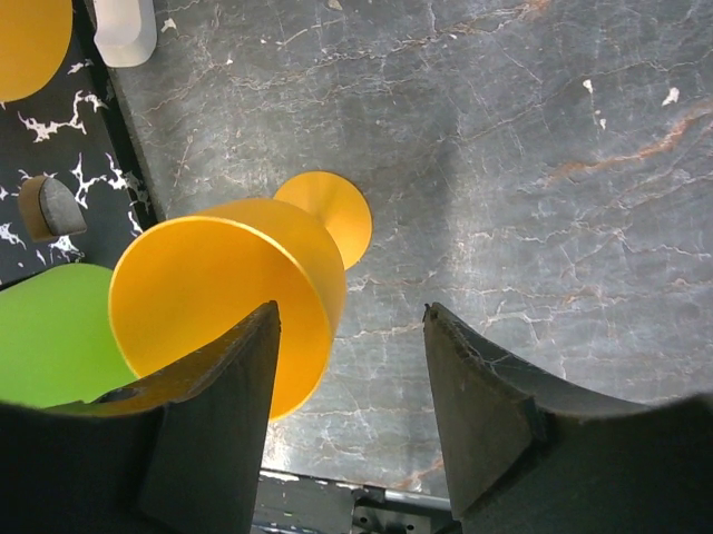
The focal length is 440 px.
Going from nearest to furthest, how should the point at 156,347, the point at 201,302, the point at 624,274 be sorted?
the point at 156,347 → the point at 201,302 → the point at 624,274

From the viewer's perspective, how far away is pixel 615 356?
30.5 cm

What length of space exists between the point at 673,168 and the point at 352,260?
0.691 ft

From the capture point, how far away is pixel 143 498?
0.198 ft

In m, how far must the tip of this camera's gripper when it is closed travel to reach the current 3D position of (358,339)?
0.19

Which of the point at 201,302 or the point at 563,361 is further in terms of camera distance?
the point at 563,361

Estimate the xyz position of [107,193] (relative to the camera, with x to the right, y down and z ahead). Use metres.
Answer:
(-0.176, -0.053, 0.305)

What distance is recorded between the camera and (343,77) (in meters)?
0.28

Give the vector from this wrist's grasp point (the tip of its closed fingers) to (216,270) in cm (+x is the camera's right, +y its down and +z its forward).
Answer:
(-6.5, -1.6, 5.9)

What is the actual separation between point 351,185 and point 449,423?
0.21m

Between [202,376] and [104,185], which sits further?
[104,185]

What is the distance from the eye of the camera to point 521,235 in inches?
11.41

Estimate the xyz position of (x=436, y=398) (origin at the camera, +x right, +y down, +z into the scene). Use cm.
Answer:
(2.4, 4.0, 13.2)

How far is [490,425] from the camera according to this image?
0.08 m

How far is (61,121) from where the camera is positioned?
0.965 feet

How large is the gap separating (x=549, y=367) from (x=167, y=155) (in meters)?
0.32

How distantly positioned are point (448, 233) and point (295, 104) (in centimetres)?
13.3

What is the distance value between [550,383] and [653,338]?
0.27m

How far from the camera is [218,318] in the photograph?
0.20 metres

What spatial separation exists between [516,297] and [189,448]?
27.1 centimetres

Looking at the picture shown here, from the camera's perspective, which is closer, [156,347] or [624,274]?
[156,347]

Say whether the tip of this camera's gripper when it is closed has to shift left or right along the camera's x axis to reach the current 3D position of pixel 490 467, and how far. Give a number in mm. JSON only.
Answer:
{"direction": "right", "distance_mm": 27}

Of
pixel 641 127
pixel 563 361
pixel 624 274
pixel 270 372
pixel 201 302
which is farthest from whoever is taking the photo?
pixel 563 361

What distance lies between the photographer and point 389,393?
34.1cm

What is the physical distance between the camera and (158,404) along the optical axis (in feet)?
0.23

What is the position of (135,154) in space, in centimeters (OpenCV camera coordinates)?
(-15.9, -8.2, 31.0)

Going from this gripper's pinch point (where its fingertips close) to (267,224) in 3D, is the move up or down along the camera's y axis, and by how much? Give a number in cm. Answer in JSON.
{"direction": "up", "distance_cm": 3.2}
